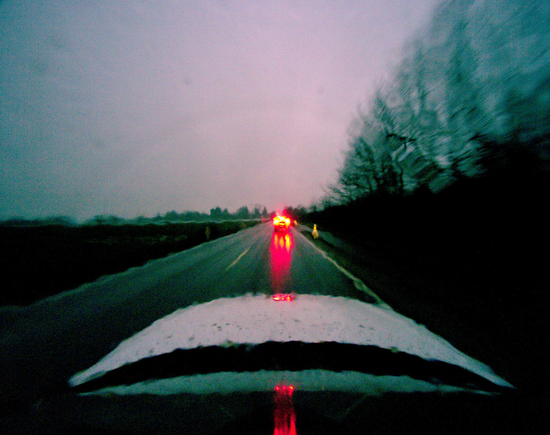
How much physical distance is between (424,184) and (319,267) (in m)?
10.2

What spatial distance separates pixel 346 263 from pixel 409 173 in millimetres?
10194

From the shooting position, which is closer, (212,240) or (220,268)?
(220,268)

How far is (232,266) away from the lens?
665cm

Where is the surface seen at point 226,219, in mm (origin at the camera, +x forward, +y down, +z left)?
(34679, 461, 8812)

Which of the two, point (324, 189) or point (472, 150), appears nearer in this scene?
point (472, 150)

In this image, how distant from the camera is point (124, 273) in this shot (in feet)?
21.6

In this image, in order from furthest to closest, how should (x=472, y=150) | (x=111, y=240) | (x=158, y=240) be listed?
1. (x=111, y=240)
2. (x=158, y=240)
3. (x=472, y=150)

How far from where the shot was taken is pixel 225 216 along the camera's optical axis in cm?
3444

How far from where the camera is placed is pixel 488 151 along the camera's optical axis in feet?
28.6

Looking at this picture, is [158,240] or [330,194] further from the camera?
[330,194]

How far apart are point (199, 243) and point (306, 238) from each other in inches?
299

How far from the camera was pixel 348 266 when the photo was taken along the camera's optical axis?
6606mm

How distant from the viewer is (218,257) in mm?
8177

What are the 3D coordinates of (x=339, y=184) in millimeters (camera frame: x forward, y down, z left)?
(23115, -3568, -6855)

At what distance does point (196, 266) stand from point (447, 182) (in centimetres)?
1115

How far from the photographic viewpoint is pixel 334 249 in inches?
404

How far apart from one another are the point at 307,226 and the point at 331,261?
9424 millimetres

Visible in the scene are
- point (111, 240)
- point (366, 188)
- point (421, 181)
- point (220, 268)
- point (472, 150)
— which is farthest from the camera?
point (111, 240)

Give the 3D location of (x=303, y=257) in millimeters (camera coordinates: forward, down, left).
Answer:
(7853, 1535, -936)

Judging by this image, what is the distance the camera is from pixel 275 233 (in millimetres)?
22561

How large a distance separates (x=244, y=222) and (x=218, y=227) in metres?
6.80

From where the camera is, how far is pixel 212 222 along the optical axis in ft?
93.6
